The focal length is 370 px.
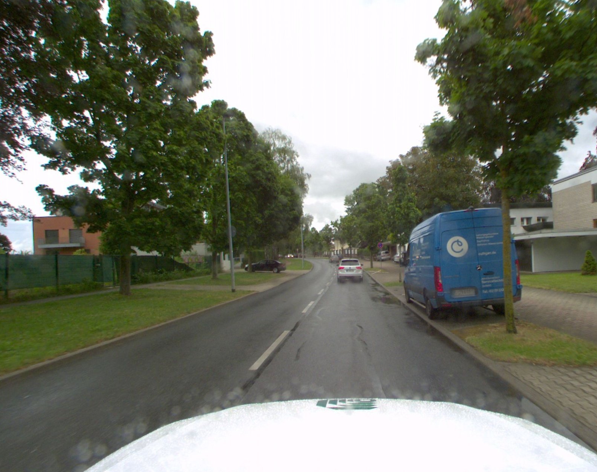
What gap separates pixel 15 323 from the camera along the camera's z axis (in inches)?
394

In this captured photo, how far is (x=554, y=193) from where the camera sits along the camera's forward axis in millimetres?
29270

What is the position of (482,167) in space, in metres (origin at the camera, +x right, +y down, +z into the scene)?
(3.62, -1.32, 6.86)

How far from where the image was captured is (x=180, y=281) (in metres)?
27.6

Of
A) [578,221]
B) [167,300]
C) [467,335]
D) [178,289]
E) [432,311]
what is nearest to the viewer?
[467,335]

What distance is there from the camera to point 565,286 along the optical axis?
1222 centimetres

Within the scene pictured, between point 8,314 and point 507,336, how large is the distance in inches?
536

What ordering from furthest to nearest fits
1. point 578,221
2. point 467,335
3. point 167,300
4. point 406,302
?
point 578,221, point 167,300, point 406,302, point 467,335

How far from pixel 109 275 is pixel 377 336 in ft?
64.1

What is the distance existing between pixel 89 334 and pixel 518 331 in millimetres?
8510

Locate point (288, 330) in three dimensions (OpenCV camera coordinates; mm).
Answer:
(-171, 2104, 8193)

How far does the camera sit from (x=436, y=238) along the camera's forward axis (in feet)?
26.5

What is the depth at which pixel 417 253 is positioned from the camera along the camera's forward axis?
997 centimetres

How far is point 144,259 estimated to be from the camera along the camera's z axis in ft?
85.1

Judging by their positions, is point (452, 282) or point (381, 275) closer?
point (452, 282)

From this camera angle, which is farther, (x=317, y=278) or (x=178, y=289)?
(x=317, y=278)

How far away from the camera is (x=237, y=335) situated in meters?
7.94

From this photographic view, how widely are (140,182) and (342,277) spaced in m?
14.0

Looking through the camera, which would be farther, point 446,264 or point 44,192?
point 44,192

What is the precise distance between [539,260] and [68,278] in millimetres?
27323

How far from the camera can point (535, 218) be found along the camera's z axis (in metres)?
46.1

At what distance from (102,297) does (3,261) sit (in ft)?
11.9

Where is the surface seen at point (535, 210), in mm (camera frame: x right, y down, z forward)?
(32083, -3428, 46179)
